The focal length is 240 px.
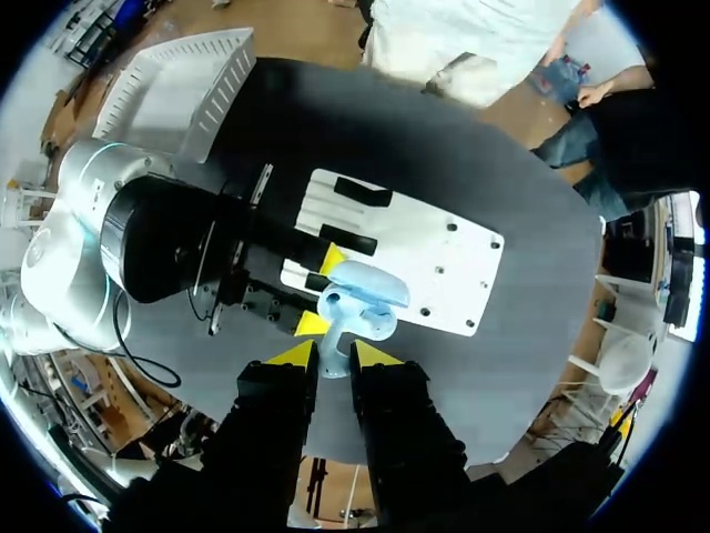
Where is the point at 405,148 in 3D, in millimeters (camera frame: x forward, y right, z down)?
(294, 88, -155)

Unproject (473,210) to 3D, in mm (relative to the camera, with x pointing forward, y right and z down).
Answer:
(300, 190, -71)

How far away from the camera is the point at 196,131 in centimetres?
23.9

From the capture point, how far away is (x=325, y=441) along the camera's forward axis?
33.4cm

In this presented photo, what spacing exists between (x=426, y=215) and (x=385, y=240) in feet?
0.214

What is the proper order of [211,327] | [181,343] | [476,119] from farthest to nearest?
[181,343], [476,119], [211,327]

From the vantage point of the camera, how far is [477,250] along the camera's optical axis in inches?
11.70

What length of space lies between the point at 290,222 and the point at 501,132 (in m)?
0.380

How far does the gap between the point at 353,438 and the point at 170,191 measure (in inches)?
17.38

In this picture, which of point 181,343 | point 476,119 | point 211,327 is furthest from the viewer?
point 181,343

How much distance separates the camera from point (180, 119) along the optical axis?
0.288m

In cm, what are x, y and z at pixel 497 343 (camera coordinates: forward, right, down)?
(31.6, 26.2, 14.3)

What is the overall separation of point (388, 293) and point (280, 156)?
261 millimetres

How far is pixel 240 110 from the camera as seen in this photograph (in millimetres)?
289

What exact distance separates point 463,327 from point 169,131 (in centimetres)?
59.3

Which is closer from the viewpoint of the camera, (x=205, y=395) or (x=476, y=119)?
(x=476, y=119)

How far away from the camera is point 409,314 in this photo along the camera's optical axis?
0.305 meters

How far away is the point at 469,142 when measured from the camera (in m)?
0.291

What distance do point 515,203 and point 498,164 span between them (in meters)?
0.068

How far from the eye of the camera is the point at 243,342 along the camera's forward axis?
0.317 meters

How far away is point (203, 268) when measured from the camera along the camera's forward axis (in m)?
0.139

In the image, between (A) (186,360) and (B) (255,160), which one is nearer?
(B) (255,160)

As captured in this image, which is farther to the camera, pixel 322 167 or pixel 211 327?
pixel 322 167
